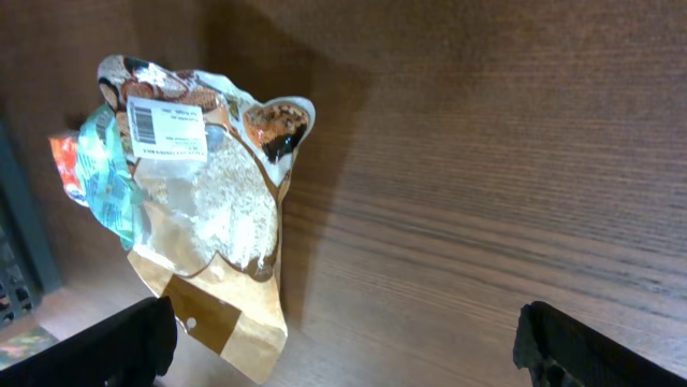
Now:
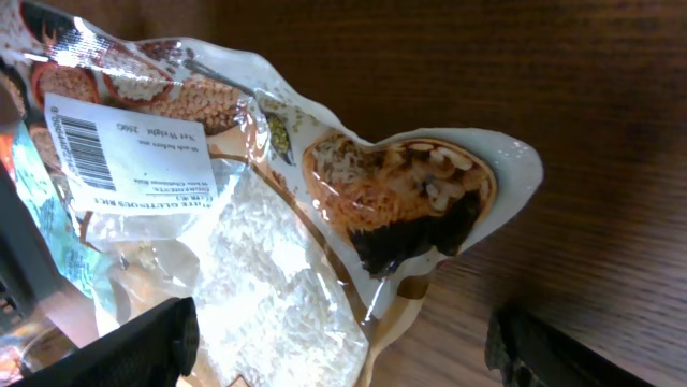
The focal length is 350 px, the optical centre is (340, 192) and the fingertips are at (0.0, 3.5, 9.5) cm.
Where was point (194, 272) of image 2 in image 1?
[191, 199]
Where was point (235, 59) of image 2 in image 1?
[215, 78]
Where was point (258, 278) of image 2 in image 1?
[226, 186]
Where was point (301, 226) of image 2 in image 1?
[244, 150]
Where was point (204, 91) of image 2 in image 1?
[202, 93]
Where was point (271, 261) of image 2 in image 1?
[232, 174]
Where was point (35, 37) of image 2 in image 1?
[128, 71]
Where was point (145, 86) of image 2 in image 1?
[176, 91]
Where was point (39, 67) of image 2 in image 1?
[126, 85]
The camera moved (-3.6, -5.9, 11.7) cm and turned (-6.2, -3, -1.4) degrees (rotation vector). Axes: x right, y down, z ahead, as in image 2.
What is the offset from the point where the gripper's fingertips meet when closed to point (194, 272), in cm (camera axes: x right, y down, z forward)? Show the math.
Match in image 1: (191, 199)
Lens distortion: small
Without the rotation = (191, 199) rotated by (6.2, 3, 1.4) degrees = (212, 158)
Disparity in y = 158 − 272 = -114 px
Pixels from centre = 158 − 192 = -34 px
Depth = (focal length × move down − pixels from centre × move ahead) ÷ disparity = (350 × (-5.9) − (-34) × 11.7) ÷ (-114) = (-2065 − (-397.8)) ÷ (-114) = -1667.2 ÷ (-114) = 14.6 cm
Right of the camera = (x − centre x) × depth ÷ focal length = (194 − 340) × 14.6 ÷ 350 = -6.1 cm
Down from the camera = (y − centre y) × depth ÷ focal length = (272 − 192) × 14.6 ÷ 350 = 3.3 cm
From the fingertips = (right, down, depth) − fingertips = (-6.1, 3.3, 14.6) − (0.0, 3.5, 9.5) = (-6.1, -0.2, 5.1) cm
Would closing now pinch that exact spot? no
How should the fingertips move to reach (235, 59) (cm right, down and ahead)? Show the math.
Match in image 1: (215, 78)
Lens distortion: small, but the shift is too small to rely on once the turn is undone
Estimated depth ≈ 7.7 cm
Right of the camera = (x − centre x) × depth ÷ focal length = (235 − 340) × 7.7 ÷ 350 = -2.3 cm
Down from the camera = (y − centre y) × depth ÷ focal length = (59 − 192) × 7.7 ÷ 350 = -2.9 cm
From the fingertips = (right, down, depth) − fingertips = (-2.3, -2.9, 7.7) − (0.0, 3.5, 9.5) = (-2.3, -6.4, -1.8) cm
Would closing now pinch that exact spot? no
